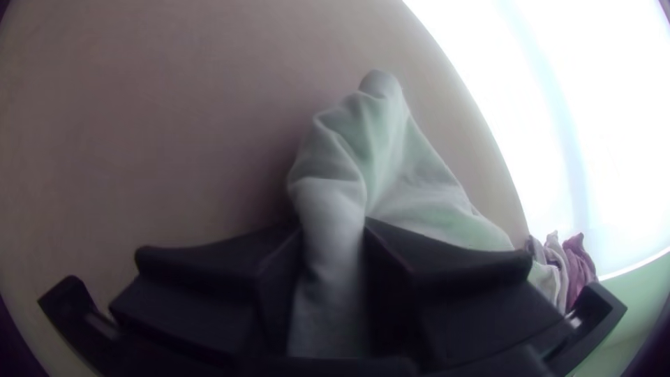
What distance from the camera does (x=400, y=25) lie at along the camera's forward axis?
0.742ft

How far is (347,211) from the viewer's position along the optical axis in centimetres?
8.0

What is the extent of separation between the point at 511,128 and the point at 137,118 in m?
0.523

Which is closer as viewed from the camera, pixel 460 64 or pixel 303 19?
pixel 303 19

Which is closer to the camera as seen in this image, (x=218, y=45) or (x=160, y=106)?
(x=160, y=106)

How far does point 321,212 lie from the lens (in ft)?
0.260

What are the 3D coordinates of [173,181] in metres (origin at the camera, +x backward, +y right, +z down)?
(-0.077, -0.063, 0.008)

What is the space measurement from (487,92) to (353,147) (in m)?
0.397

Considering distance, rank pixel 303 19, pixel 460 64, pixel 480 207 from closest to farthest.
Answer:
pixel 303 19, pixel 480 207, pixel 460 64

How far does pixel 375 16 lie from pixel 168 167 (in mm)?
213

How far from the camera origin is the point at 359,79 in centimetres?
15.6

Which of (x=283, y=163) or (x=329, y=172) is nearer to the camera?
(x=329, y=172)

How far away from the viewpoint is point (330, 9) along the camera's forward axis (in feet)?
0.530

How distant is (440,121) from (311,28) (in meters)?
0.143

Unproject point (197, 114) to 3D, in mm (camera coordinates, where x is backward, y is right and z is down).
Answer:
(-89, -59, -19)

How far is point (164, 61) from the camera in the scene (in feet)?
0.273

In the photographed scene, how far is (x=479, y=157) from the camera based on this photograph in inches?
10.00

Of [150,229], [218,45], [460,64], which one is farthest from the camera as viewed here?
[460,64]

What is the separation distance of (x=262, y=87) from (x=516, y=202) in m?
0.441

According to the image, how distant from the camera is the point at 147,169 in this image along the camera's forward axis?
0.235ft

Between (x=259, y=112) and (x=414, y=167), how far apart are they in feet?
0.270

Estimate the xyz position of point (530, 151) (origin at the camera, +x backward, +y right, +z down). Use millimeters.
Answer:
(-375, 401, -19)

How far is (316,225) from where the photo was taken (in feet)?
0.254
